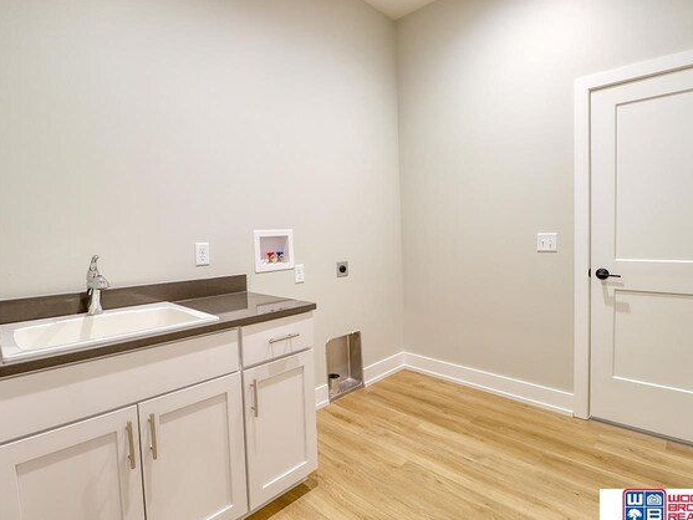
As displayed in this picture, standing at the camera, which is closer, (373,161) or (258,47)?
(258,47)

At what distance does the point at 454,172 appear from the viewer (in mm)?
2913

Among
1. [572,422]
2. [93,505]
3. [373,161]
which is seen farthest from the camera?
[373,161]

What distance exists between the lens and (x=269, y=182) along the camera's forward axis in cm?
234

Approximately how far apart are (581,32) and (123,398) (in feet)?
9.45

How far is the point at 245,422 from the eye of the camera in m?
1.57

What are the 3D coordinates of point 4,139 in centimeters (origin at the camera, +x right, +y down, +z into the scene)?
(-129, -45, 150)

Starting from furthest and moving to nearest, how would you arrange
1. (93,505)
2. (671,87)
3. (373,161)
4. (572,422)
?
(373,161) > (572,422) > (671,87) > (93,505)

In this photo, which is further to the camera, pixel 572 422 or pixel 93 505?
pixel 572 422

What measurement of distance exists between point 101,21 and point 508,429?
2.91 m

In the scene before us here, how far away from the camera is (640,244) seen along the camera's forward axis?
2.19 metres

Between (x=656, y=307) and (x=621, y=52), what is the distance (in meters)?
1.40

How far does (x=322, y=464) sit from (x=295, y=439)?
38cm

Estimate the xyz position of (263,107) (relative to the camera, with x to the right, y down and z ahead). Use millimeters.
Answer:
(-482, -880, 2302)

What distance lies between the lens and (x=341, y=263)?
280 centimetres

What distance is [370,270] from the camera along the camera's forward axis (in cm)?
303

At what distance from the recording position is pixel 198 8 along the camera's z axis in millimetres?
1998

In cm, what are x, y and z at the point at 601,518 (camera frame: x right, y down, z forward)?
(103, 104, 161)

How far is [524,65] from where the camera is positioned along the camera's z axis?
2.53 metres

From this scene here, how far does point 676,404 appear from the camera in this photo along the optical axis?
2146 mm

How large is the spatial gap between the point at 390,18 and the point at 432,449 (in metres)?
3.07

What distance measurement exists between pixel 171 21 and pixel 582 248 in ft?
8.28

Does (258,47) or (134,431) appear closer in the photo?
(134,431)
